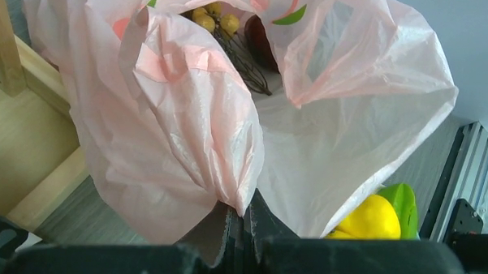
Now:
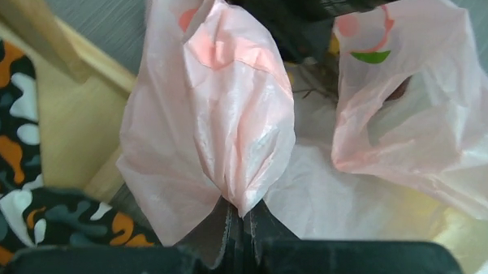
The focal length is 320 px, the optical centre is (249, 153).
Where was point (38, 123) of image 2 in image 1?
out of view
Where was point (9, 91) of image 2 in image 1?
out of view
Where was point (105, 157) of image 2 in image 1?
[35, 179]
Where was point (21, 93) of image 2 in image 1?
out of view
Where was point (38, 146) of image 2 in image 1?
out of view
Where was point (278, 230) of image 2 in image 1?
on the gripper
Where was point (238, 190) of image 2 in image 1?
moved
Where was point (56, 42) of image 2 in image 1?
[3, 41]
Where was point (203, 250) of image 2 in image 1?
on the gripper
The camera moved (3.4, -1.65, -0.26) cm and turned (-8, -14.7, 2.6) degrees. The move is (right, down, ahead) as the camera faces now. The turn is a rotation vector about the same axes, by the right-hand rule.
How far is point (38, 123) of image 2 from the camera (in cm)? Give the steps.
In image 1: out of view, so can't triangulate
Estimated depth ~ 31.6 cm
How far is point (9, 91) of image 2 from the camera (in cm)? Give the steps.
In image 1: out of view, so can't triangulate
Estimated depth ~ 30.7 cm
